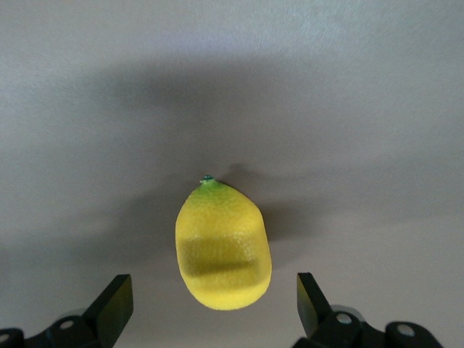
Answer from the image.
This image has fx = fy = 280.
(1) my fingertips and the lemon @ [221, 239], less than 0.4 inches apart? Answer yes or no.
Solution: no
